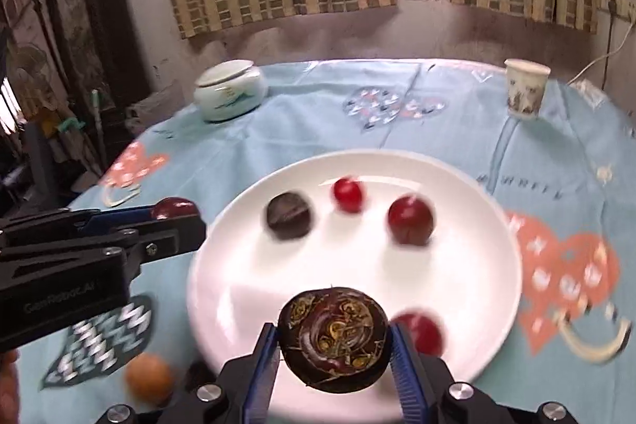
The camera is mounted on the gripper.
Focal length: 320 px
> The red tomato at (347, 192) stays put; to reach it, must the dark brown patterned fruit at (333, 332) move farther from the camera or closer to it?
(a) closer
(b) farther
b
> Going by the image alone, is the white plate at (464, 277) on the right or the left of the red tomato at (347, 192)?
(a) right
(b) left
a
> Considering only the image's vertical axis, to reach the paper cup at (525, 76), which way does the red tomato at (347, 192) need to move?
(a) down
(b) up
b
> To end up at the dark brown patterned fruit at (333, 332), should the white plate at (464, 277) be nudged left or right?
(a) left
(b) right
a
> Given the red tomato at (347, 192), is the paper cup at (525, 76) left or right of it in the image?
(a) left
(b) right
b
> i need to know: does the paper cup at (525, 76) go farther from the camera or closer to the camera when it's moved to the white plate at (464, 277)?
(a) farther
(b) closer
b
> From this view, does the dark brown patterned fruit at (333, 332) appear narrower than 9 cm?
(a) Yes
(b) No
a
